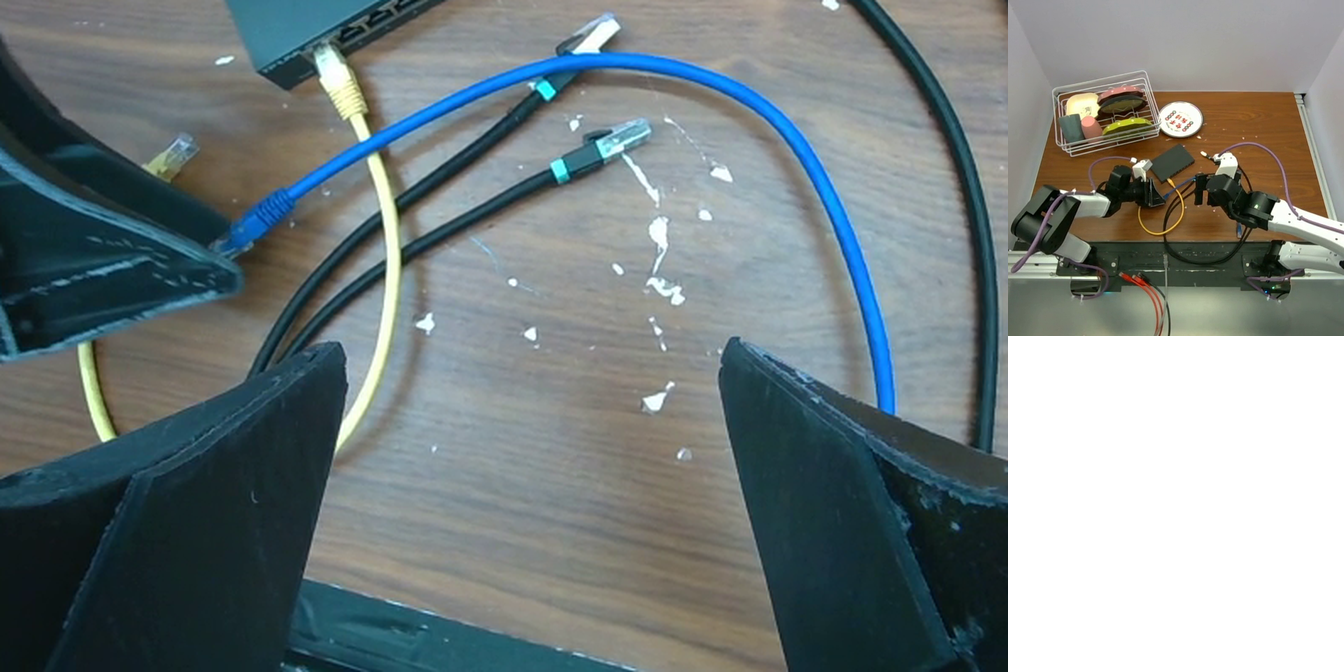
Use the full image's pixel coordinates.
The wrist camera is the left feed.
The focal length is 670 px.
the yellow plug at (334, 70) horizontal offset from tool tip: 8.7 cm to the left
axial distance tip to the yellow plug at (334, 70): 17.1 cm
